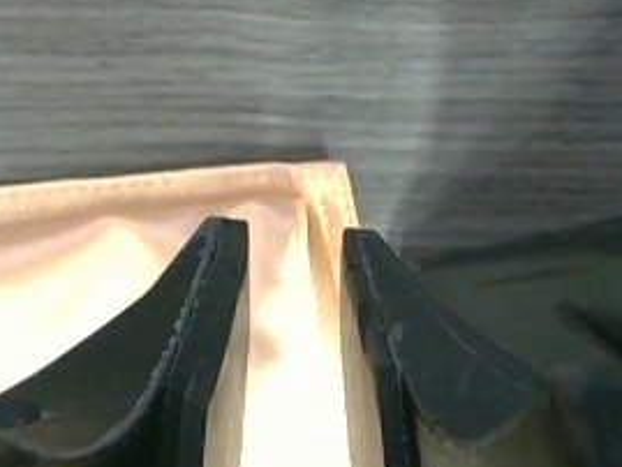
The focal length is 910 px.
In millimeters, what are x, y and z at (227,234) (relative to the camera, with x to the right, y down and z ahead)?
(-13, 0, 142)

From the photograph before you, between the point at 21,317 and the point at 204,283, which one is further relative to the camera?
the point at 21,317

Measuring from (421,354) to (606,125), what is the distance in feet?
0.379

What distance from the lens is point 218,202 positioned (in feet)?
0.608

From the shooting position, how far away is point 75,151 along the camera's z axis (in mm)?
179

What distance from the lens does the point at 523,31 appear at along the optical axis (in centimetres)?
18.3

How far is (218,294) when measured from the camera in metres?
0.114

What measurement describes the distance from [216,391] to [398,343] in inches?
0.77

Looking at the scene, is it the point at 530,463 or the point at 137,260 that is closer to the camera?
the point at 530,463

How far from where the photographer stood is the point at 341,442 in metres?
0.204

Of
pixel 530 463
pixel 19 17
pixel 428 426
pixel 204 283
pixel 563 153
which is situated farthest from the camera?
pixel 563 153

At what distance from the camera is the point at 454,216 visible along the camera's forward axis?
0.631ft

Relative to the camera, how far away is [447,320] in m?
0.104

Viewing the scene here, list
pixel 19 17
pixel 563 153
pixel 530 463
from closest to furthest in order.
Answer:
pixel 530 463 < pixel 19 17 < pixel 563 153

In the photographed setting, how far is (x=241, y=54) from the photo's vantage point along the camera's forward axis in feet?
0.583

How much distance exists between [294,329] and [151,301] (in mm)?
87

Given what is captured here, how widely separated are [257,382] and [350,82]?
0.067 metres

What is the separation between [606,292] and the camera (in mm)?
154

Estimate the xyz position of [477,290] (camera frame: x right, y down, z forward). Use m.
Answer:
(0.032, 0.011, 0.177)

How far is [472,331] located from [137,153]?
99 millimetres

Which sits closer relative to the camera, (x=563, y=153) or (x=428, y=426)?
(x=428, y=426)

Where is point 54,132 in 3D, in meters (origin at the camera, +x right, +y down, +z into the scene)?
(-0.051, -0.020, 0.178)

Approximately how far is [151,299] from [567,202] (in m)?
0.113
